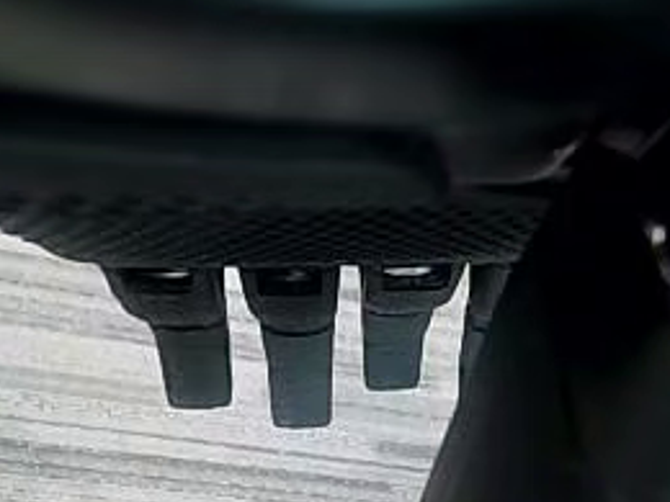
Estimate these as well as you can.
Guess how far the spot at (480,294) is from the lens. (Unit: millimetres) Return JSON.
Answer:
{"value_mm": 122}
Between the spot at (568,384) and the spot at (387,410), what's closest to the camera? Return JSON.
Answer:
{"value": "spot at (568,384)"}
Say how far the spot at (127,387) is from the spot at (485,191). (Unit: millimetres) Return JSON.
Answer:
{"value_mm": 542}
